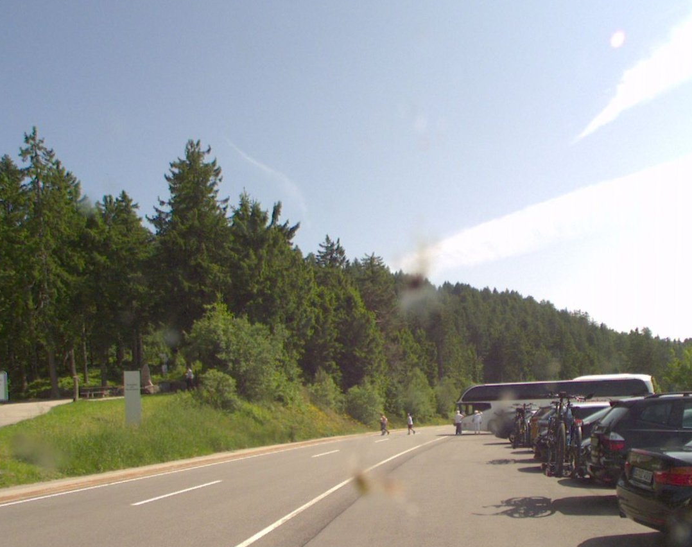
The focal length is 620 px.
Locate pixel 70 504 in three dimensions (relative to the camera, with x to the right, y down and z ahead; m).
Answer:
(-5.32, 4.38, 11.67)

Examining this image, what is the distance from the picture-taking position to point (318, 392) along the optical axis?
54969mm

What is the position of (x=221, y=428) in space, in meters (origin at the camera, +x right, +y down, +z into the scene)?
(-6.58, 8.01, 32.14)

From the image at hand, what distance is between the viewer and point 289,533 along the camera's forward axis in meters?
7.37

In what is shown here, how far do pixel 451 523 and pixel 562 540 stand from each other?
5.18 ft

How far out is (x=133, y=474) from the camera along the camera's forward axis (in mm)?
18031

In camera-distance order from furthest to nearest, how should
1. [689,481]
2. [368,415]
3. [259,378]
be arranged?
1. [368,415]
2. [259,378]
3. [689,481]

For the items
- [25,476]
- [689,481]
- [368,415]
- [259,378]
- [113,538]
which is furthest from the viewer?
[368,415]

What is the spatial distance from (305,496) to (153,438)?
619 inches

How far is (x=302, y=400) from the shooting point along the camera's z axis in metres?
51.5

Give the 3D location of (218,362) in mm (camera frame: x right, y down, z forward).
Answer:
(-8554, 5968, 41998)

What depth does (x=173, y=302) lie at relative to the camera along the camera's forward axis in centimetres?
5633

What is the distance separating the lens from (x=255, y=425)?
3659cm

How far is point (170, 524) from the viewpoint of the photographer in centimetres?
855

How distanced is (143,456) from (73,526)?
15.0m

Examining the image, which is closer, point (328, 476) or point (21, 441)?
point (328, 476)

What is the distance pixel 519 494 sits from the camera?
32.0 ft

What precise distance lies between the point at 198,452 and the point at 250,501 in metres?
18.2

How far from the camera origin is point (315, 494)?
11113 millimetres

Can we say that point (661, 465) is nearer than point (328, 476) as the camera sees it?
Yes

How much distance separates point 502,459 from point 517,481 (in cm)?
576

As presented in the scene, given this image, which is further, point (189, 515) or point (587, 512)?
point (189, 515)

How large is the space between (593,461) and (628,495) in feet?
9.75
